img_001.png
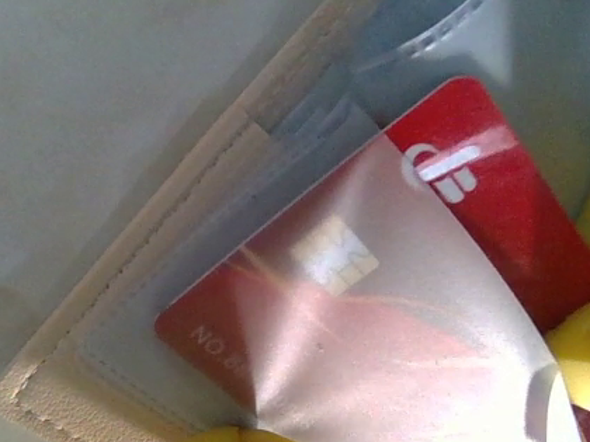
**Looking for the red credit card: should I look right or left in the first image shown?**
Right

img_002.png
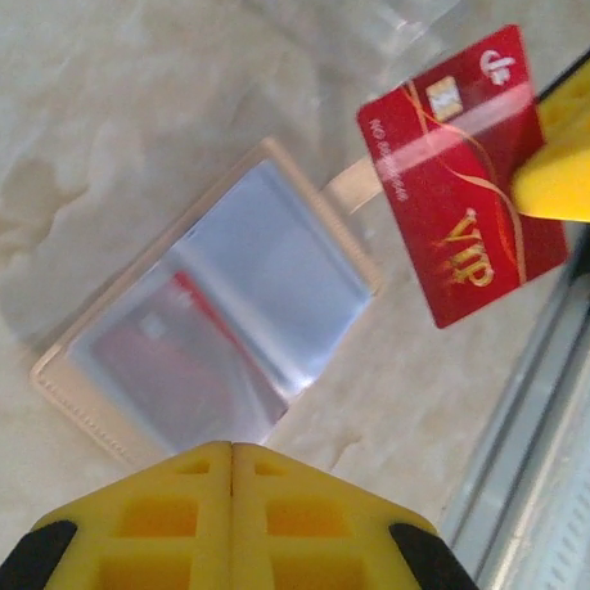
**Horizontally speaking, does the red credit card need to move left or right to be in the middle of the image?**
Left

